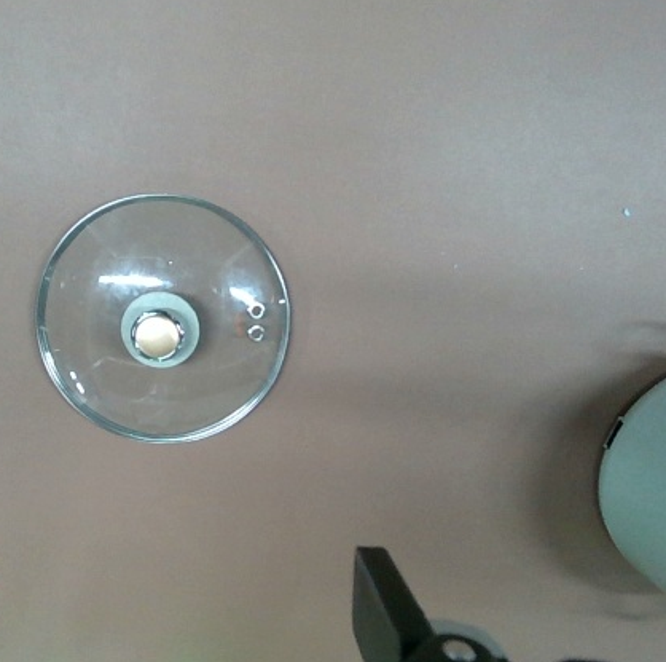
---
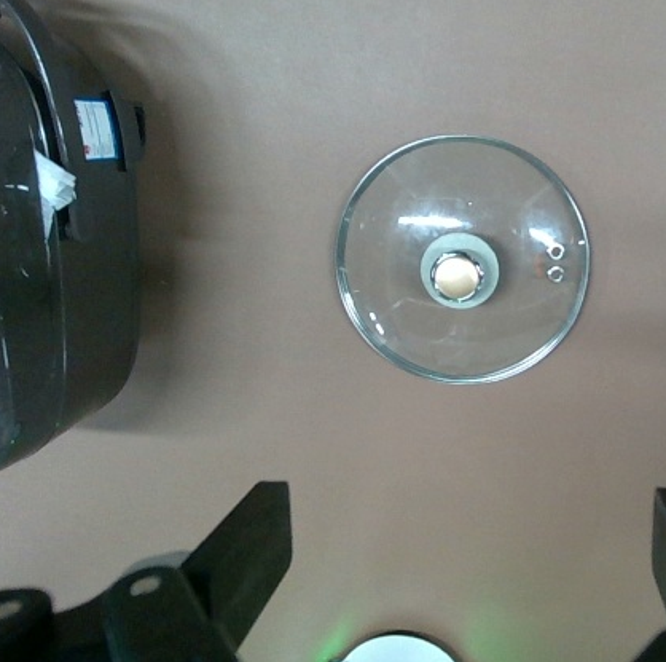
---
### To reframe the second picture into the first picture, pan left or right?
Right

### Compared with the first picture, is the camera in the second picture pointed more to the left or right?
Left

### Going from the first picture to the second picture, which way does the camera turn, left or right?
Left

